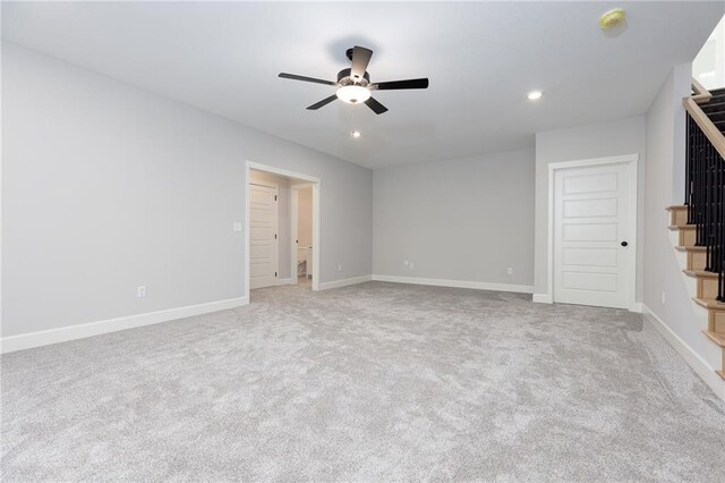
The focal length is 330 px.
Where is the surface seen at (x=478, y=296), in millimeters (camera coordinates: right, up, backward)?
(1969, -931, -5527)

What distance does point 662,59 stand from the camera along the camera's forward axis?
2.98 metres

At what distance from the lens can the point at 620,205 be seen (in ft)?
15.0

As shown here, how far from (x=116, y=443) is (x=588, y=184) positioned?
579 centimetres

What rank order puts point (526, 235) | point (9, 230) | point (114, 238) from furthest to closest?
point (526, 235) > point (114, 238) > point (9, 230)

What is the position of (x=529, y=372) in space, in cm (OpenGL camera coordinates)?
(124, -97, -241)

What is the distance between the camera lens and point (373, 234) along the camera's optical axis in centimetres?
778

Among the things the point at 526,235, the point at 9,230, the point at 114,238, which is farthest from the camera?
the point at 526,235

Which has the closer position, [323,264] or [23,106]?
[23,106]

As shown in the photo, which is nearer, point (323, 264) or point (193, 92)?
point (193, 92)

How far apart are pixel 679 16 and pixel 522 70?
1100mm

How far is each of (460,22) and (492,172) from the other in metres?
4.24

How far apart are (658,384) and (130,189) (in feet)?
16.3

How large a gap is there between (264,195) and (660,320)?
21.0 ft

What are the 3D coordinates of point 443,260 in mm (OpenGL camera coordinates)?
(1708, -394, -6875)

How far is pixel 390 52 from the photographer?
2891 millimetres

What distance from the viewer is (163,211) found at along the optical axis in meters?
3.84

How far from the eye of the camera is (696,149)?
283 cm

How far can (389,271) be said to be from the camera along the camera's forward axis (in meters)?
7.58

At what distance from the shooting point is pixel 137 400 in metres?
1.97

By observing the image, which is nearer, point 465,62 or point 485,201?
point 465,62

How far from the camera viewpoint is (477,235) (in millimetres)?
6492

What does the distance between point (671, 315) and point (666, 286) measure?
34cm
